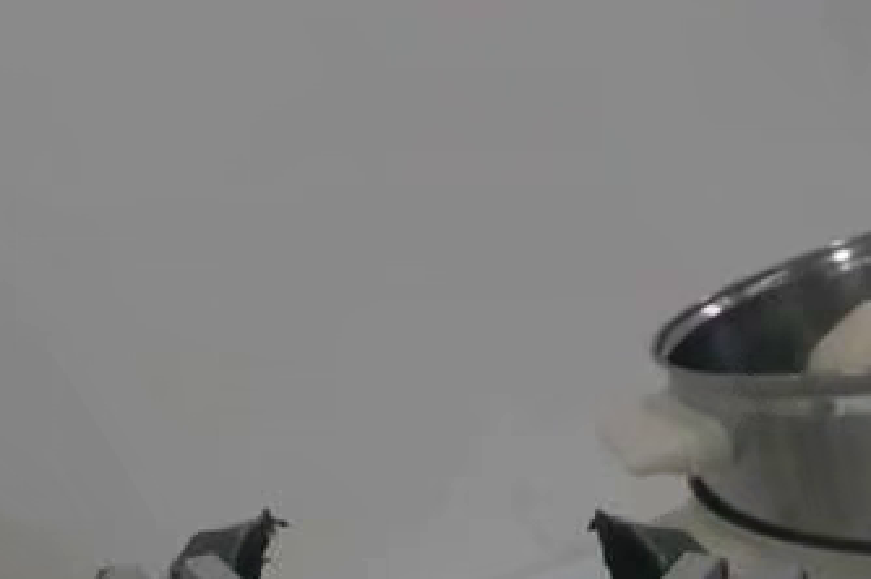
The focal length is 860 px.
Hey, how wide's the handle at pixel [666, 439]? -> around 0.058 m
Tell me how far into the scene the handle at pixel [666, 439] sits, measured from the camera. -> around 0.391 m
